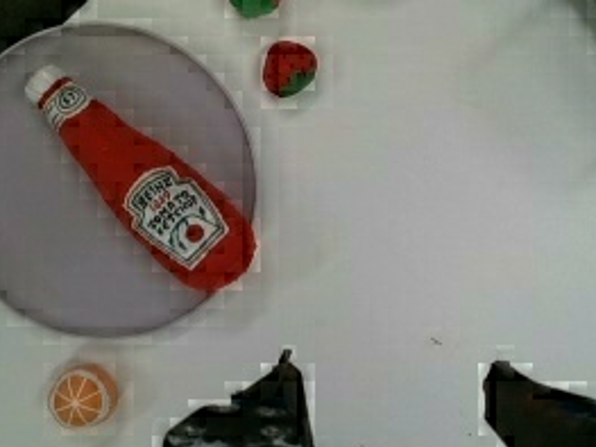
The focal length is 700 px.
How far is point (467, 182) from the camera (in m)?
0.56
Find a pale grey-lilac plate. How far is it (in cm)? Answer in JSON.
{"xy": [21, 255], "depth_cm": 53.8}
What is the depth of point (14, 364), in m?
0.55
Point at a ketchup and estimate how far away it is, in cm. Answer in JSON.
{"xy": [146, 196], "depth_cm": 49.6}
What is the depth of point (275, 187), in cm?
55.6
